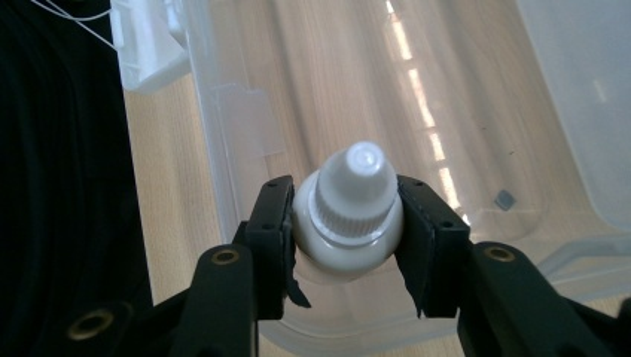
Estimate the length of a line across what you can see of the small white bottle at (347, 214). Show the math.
Physical size ≈ 3.0 cm
Endpoints: (299, 244), (396, 186)
Apparent size = √((396 - 299)² + (244 - 186)²) = 113 px
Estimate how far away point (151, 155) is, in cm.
22.0
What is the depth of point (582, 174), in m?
0.214
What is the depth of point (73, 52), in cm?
26.9
